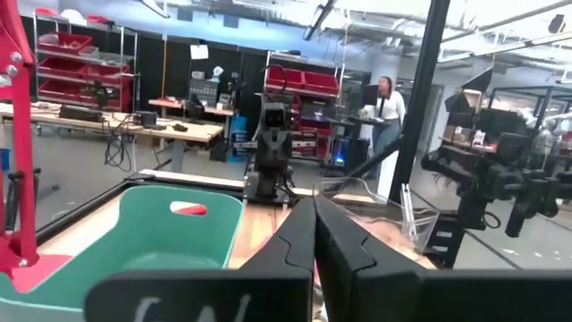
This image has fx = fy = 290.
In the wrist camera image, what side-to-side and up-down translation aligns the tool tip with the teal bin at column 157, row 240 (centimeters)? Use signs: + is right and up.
(-22.7, -22.5)

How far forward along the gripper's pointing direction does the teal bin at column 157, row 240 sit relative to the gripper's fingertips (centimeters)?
30.7

